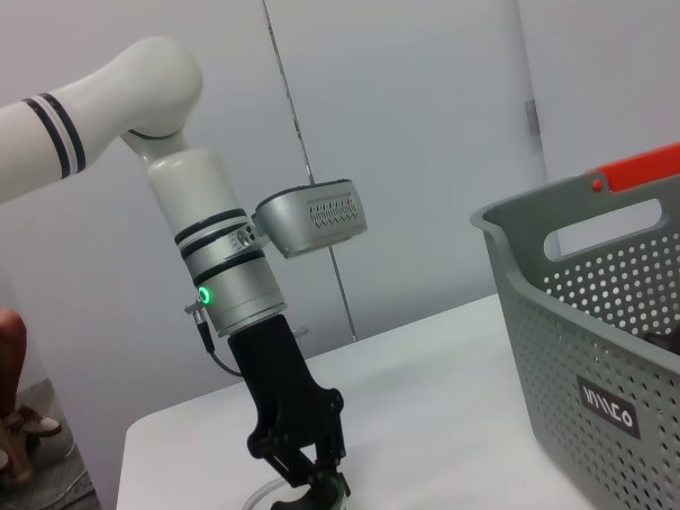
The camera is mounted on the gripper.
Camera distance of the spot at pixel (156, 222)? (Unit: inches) I'd estimate 34.4 in.
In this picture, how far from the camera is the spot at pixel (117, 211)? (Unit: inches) 34.0 in or so.
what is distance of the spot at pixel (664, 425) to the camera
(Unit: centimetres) Somewhere near 34.5 cm.
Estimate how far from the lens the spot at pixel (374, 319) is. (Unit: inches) The spot at pixel (374, 319) sits about 36.9 in away.
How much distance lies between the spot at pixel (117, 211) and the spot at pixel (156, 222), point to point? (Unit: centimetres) 4.9 cm or so.
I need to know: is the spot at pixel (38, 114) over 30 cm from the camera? Yes.
